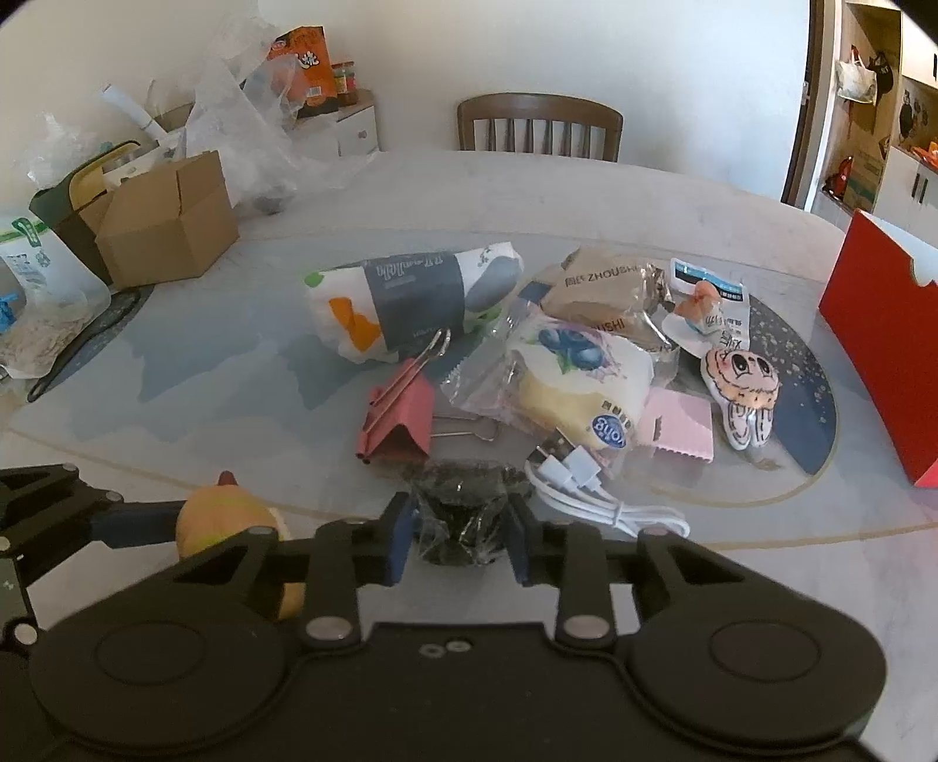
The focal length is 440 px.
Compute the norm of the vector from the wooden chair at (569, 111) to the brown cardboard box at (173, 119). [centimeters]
~96.6 centimetres

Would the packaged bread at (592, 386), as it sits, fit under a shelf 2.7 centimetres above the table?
nope

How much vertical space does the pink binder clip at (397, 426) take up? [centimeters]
Its top is 2.8 centimetres up.

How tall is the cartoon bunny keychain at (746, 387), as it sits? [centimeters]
It's 3.2 centimetres tall.

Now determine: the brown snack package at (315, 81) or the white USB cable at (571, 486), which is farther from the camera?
That would be the brown snack package.

